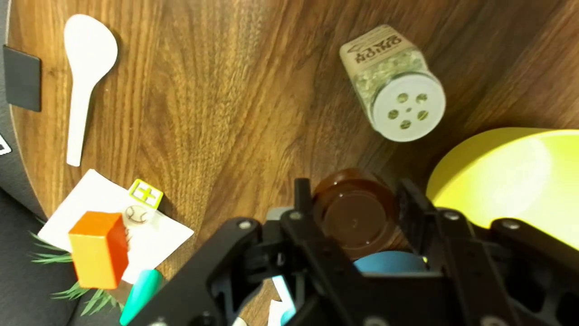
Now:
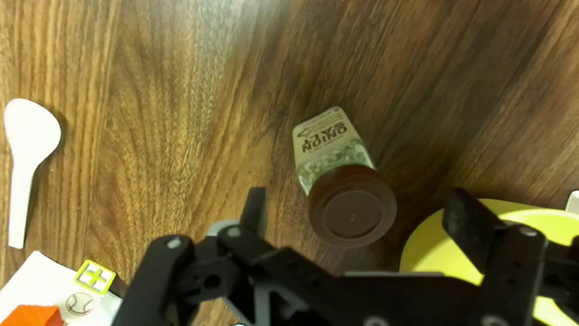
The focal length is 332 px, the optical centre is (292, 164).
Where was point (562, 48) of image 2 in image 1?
out of view
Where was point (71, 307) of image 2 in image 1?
[130, 216]
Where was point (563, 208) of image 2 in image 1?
out of view
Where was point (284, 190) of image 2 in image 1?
[323, 115]
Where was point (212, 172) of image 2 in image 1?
[257, 95]
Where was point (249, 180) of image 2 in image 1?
[290, 104]
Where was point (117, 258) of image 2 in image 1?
[164, 178]
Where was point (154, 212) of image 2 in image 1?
[200, 134]
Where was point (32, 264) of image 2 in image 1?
[88, 182]
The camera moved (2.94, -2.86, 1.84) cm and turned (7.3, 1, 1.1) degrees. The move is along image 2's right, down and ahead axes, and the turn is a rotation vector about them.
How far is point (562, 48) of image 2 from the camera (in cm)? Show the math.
Same point in image 1: out of view, so can't triangulate
Depth by eye ≈ 24.2 cm
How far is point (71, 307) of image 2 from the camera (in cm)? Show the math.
Same point in image 1: (130, 216)
Lens distortion: small
Without the rotation = (130, 216) rotated by (-7.3, -1, -1.1) degrees = (119, 264)
Shift in x = 119 - 71 = 48 px
Pixels from centre = 119 - 292 = -173 px
Depth = (focal length * move right - pixels from centre * move ahead) / shift = (332 * 2.94 - (-173) * 1.84) / 48 = (976.08 - (-318.32)) / 48 = 1294.4 / 48 = 27.0 cm
